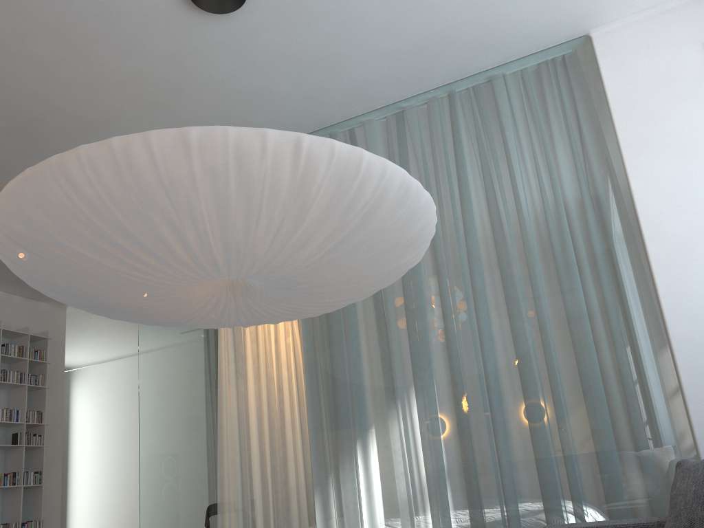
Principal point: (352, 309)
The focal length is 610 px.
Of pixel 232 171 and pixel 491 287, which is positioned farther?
pixel 491 287

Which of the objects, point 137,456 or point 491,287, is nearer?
point 491,287

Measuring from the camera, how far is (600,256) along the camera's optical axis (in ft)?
9.00

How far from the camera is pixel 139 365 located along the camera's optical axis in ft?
12.2

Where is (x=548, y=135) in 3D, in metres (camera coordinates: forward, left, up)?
(2.96, -0.96, 0.85)

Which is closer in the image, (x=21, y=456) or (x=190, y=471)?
(x=190, y=471)

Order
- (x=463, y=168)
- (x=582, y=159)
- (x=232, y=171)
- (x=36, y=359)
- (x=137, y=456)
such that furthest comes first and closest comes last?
1. (x=137, y=456)
2. (x=36, y=359)
3. (x=463, y=168)
4. (x=582, y=159)
5. (x=232, y=171)

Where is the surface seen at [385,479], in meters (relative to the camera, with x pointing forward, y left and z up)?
(2.93, -0.16, -0.82)

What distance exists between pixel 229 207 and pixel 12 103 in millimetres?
2160

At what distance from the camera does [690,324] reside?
254cm

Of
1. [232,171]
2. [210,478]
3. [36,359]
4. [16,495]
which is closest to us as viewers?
[232,171]

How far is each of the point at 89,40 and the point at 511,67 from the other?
203 centimetres

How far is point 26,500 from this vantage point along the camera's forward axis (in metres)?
5.23

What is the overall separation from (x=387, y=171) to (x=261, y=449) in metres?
2.01

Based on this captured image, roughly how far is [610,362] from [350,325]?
126 cm

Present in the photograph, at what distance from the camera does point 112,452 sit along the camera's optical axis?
7896mm

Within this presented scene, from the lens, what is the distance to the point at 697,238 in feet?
8.52

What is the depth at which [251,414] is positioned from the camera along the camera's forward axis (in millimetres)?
3314

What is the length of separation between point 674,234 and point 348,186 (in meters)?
1.73

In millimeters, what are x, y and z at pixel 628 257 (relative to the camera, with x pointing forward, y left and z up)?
(2695, -1224, 232)

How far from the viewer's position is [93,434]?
8.09 m

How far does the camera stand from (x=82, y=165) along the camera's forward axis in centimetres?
147

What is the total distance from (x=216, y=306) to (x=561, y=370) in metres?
1.53
